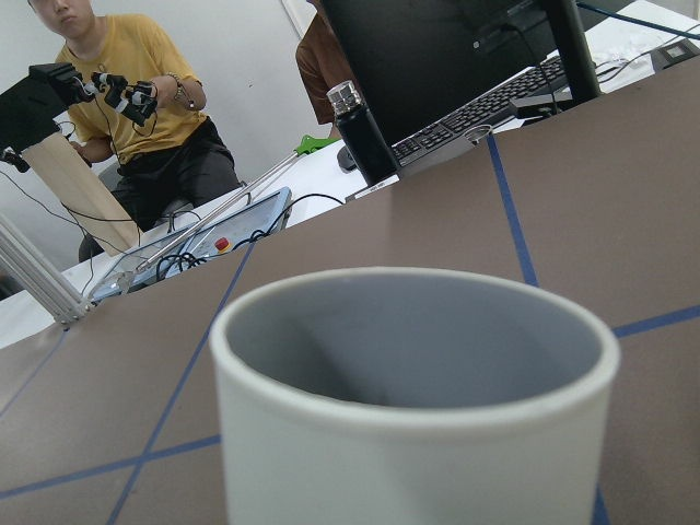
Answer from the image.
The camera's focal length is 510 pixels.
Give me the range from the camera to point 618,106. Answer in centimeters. About 59.7 cm from the camera.
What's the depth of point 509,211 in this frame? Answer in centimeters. Looks like 53.5 cm.
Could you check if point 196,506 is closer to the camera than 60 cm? Yes
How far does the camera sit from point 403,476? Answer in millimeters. Point 403,476 sits about 77 mm away.
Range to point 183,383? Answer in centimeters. Roughly 58.2 cm.
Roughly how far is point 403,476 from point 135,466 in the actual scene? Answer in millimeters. 509 mm or so.
